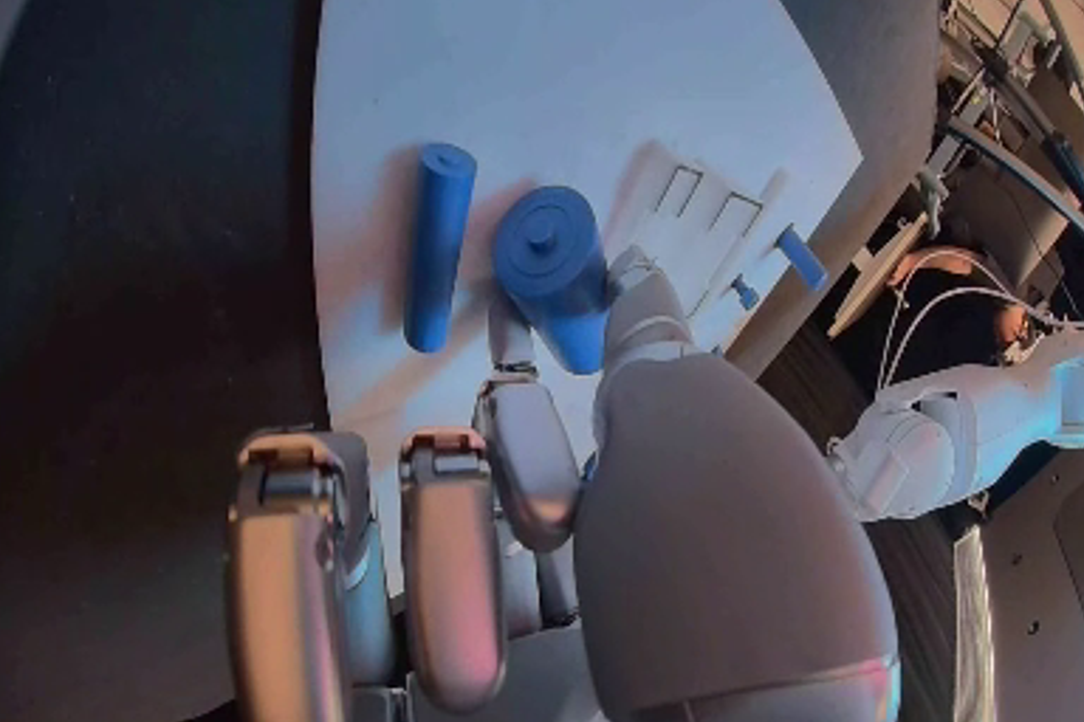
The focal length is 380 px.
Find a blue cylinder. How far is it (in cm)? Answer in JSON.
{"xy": [447, 176], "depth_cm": 7.8}
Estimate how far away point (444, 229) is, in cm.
8.7
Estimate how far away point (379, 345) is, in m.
0.12
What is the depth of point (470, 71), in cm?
7.7
